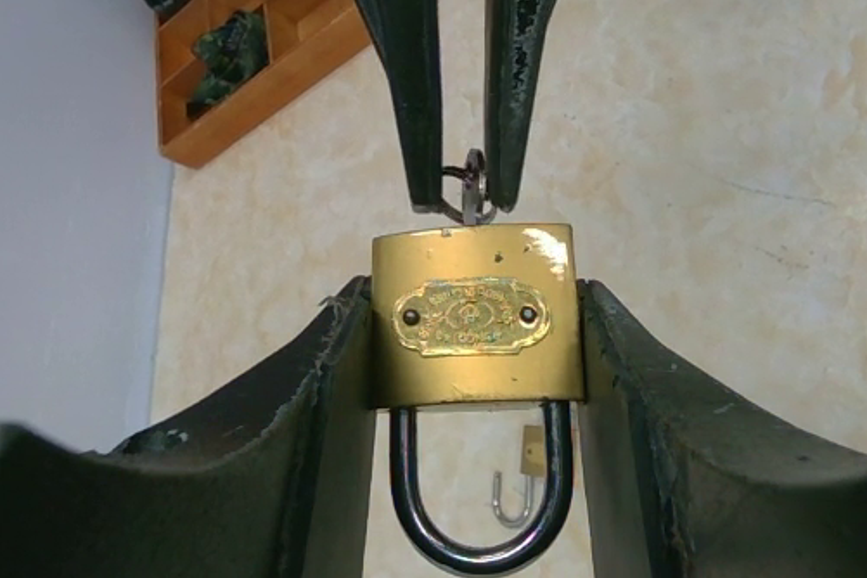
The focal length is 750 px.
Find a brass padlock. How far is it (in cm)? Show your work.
Pixel: (475, 300)
Endpoints: (374, 319), (578, 311)
Apparent size = √((578 - 374)² + (319 - 311)²) = 204 px
Physical size ≈ 3.4 cm
Distance = focal length × physical size / apparent size = 750 × 3.4 / 204 = 12.5 cm
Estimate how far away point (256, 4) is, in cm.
76.1
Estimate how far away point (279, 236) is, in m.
0.70
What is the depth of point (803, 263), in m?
0.43
